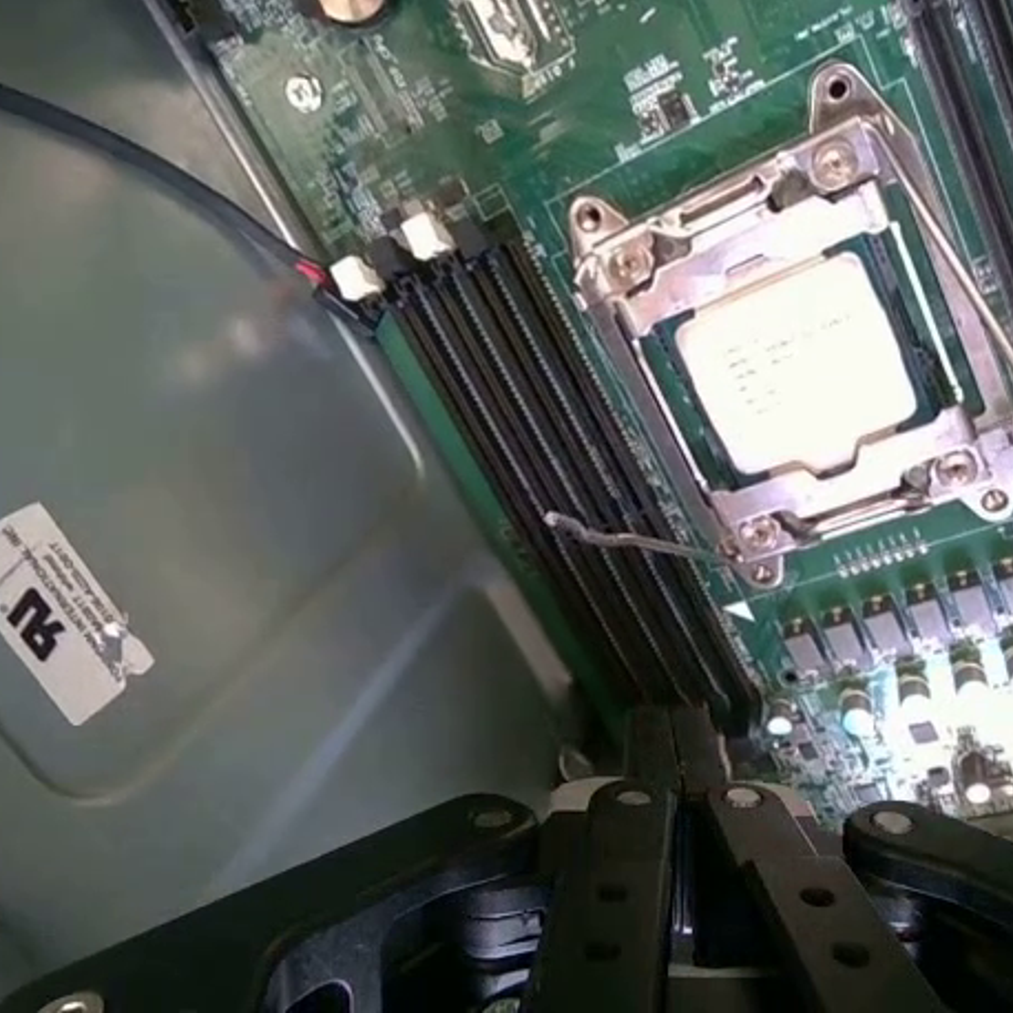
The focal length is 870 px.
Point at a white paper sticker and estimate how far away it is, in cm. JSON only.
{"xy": [56, 615], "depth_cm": 12.6}
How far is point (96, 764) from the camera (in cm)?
12.4
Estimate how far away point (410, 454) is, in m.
0.22
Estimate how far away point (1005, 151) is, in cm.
16.5
